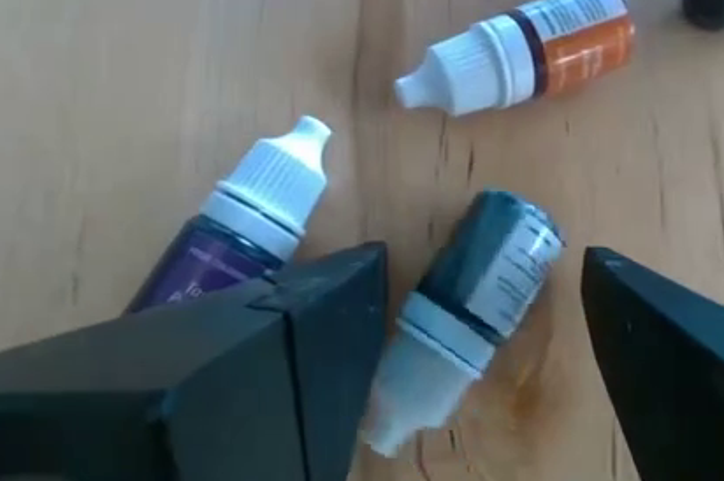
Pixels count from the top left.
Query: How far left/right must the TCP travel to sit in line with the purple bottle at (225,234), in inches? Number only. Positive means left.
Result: 1.7
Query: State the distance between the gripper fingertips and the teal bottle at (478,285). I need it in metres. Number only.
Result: 0.017
